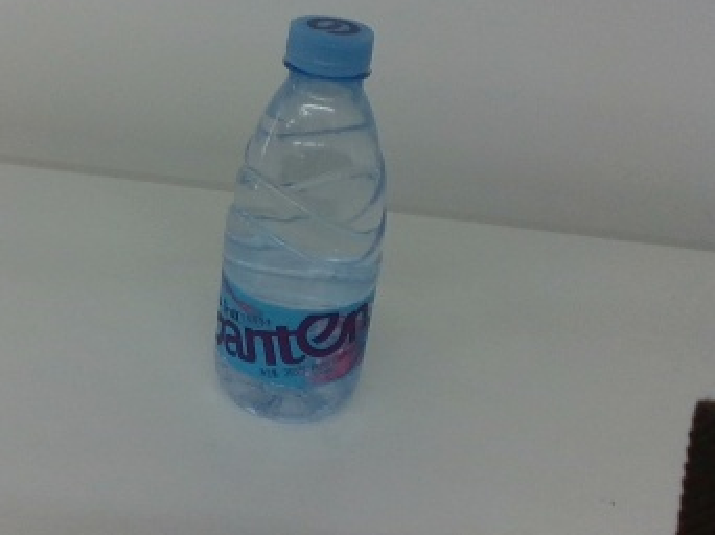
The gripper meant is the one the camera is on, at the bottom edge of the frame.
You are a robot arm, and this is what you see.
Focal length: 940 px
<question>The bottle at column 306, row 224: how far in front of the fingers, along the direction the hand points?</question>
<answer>approx. 0.228 metres</answer>
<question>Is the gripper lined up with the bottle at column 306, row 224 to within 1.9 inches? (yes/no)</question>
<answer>yes</answer>
